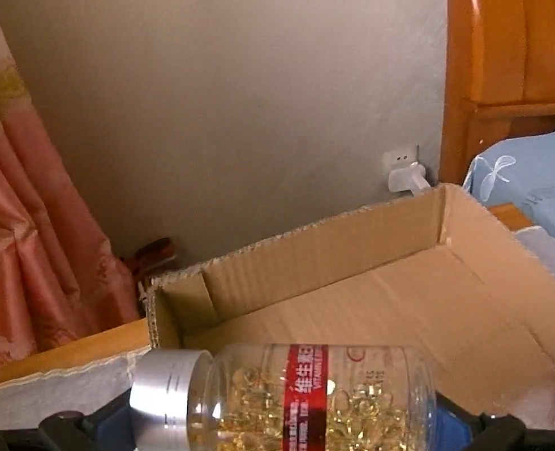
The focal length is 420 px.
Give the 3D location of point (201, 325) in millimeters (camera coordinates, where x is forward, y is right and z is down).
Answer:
(311, -58, 75)

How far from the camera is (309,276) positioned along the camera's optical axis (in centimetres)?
32.6

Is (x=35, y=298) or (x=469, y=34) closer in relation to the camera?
(x=35, y=298)

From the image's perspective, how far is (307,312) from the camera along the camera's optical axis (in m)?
0.320

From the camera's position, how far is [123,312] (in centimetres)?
67.3

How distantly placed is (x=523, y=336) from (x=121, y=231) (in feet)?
2.588

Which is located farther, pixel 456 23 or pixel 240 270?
pixel 456 23

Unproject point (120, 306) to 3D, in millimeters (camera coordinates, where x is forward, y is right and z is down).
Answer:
(667, -266, 130)

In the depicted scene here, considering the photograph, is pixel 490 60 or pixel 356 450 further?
pixel 490 60

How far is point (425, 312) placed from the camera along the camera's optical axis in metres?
0.303

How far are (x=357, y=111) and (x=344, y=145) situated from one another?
79mm

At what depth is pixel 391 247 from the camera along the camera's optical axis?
34.0 centimetres

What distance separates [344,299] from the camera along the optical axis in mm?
326

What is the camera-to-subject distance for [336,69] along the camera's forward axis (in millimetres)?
775

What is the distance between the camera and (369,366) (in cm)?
11.3

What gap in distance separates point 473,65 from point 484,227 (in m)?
0.465

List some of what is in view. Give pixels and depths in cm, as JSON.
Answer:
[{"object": "open cardboard box", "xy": [430, 306], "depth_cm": 30.6}]

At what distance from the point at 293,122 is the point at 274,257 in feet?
1.857
